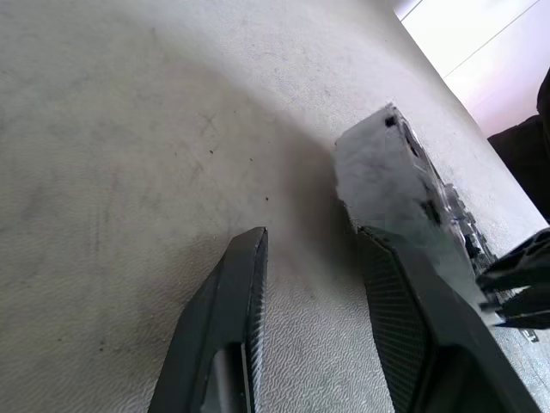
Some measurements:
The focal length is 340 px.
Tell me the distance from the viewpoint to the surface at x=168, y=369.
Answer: 68 millimeters
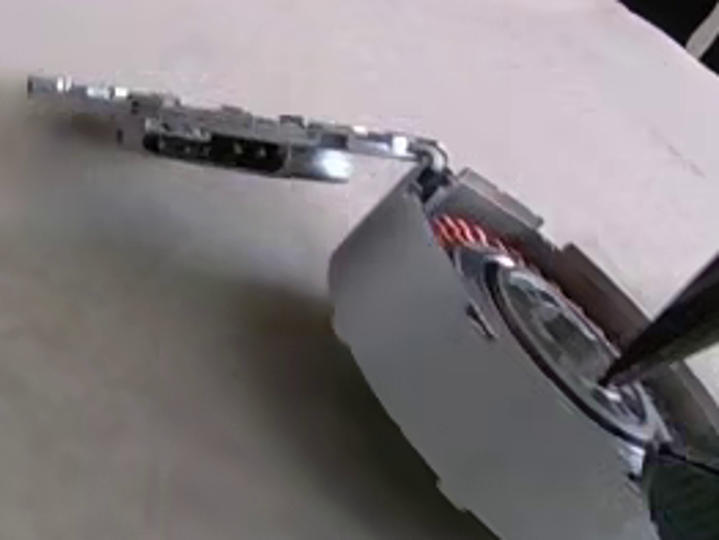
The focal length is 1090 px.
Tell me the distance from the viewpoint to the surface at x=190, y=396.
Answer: 198 millimeters
